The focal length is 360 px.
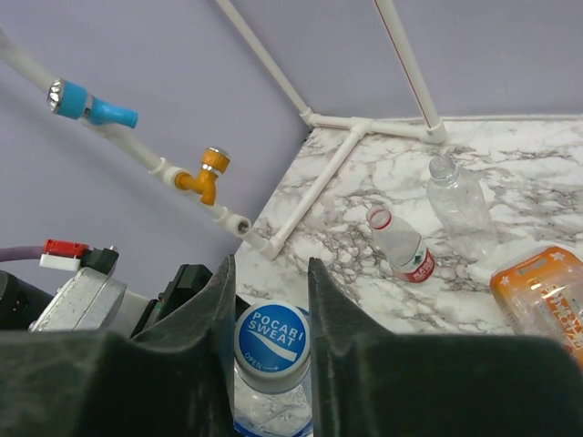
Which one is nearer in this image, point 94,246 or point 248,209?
point 94,246

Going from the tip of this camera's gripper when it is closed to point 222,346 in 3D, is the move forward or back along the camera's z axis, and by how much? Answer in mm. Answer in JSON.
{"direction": "back", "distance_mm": 63}

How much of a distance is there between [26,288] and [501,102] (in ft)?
2.409

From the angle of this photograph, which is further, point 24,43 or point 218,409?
point 24,43

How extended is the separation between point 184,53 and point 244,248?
17.45 inches

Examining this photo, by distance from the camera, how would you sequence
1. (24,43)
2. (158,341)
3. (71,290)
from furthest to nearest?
(24,43) → (71,290) → (158,341)

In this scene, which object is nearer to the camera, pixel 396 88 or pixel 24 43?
pixel 24 43

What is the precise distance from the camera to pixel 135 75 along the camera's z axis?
67.0 centimetres

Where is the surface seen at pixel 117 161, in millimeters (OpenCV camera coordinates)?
(-337, -113, 675)

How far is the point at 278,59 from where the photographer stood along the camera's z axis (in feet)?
2.748

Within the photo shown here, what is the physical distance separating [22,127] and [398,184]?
0.663m

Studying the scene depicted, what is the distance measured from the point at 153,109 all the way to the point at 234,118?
193mm

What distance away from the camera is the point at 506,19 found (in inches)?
20.20

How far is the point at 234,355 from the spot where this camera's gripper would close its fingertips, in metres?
0.050

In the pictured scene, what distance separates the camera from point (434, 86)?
68.4 cm

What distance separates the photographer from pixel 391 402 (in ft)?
0.098

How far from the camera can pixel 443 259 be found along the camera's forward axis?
57.0 cm

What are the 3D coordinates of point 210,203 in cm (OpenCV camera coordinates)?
(-11.6, -2.5, 49.8)

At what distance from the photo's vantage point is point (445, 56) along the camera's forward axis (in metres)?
0.616

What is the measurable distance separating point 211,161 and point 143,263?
354 millimetres

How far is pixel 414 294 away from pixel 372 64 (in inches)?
17.87

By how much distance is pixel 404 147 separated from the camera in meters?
0.748

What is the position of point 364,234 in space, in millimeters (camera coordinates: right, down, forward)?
(135, 25, 683)

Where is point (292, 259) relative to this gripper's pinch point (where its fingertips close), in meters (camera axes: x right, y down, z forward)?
(0.003, 0.062, 0.601)

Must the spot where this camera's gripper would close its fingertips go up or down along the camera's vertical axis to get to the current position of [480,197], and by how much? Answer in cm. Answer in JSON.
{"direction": "up", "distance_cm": 4.9}

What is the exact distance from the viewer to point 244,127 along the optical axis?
86.1 centimetres

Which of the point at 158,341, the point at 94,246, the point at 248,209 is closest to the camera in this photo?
the point at 158,341
